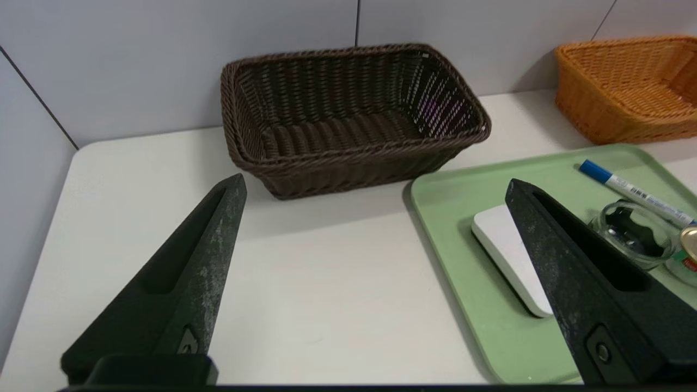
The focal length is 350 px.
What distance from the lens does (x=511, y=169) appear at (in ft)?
1.624

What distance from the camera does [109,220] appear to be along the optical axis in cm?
41.8

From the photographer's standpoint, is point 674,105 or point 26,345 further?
point 674,105

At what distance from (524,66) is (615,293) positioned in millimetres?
619

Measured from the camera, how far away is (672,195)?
0.476 meters

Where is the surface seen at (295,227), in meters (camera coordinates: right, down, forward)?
(-0.063, 0.034, 0.422)

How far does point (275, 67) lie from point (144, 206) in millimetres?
244

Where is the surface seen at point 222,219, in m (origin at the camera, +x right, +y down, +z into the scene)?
(-0.036, 0.006, 0.100)

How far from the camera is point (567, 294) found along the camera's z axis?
89 mm

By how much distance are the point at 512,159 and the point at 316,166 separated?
315 mm

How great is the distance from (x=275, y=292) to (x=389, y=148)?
193 millimetres

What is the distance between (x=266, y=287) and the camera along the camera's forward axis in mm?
372

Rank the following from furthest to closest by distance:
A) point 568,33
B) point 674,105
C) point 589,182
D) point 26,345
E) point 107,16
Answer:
point 674,105 > point 568,33 > point 589,182 > point 107,16 > point 26,345

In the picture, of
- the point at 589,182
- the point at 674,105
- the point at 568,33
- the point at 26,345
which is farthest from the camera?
the point at 674,105

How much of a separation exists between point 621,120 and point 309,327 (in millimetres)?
495

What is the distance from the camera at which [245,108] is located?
0.455 m

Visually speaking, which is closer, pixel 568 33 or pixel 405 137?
pixel 405 137

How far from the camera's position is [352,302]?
1.198ft

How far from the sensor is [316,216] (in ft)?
1.420

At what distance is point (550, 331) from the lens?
0.351 metres

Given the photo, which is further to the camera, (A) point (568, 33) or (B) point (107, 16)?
(A) point (568, 33)

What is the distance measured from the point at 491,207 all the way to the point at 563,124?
0.805 feet

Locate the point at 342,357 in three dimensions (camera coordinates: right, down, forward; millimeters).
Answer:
(-6, 150, 330)
